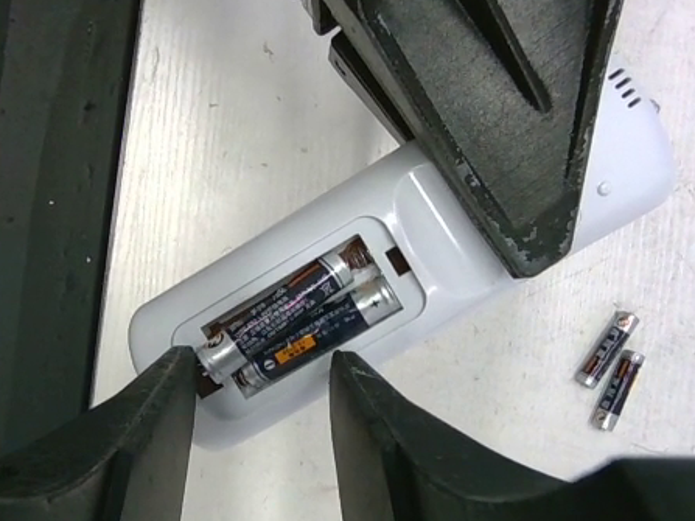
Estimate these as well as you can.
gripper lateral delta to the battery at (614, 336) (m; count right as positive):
0.176
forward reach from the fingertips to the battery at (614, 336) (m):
0.097
